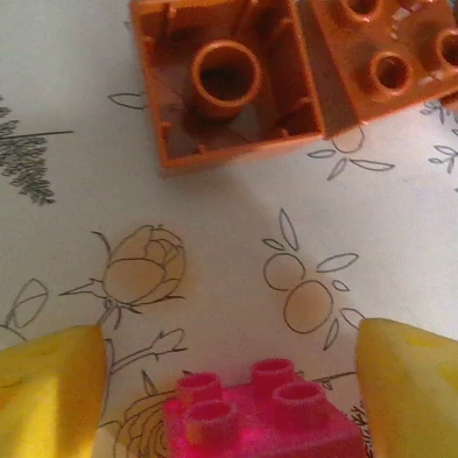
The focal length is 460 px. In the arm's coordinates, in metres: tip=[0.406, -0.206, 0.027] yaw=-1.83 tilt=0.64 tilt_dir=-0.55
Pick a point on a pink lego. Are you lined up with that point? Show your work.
Pink lego: pixel (259, 411)
Going straight down, the gripper lands at: (222, 337)
Gap right in the image ≈ 0.004 m
Gap up in the image ≈ -0.010 m
Image right, in the arm's axes = (cos(yaw), sin(yaw)) = (cos(-1.83), sin(-1.83)) = (-0.256, -0.967)
Image up, in the arm's axes = (-sin(yaw), cos(yaw)) = (0.967, -0.256)
Move = gap right · image right + gap up · image up = 0.004 · (-0.256, -0.967) + (-0.010) · (0.967, -0.256) = (-0.011, -0.001) m
Goal = tip + move = (0.406, -0.206) + (-0.011, -0.001) = (0.395, -0.207) m
Length of the move = √((-0.011)² + (-0.001)²) = 0.011 m
Lined up (within 0.02 m)? 0.011 < 0.02, so yes
